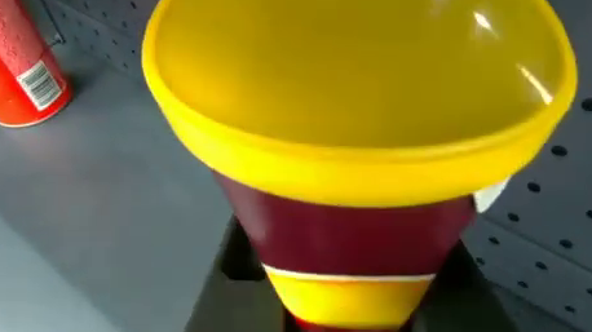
Which has more distance from the camera: the point at [202, 235] or the point at [181, 156]?
Answer: the point at [181, 156]
From the camera, how far is the point at [549, 206]?
Answer: around 21 cm
i need the depth for the point at [0, 40]
Answer: around 29 cm
Depth estimate for the point at [120, 111], please.
Answer: around 36 cm
Tell me the distance from the viewpoint to the point at [111, 190].
Answer: around 31 cm
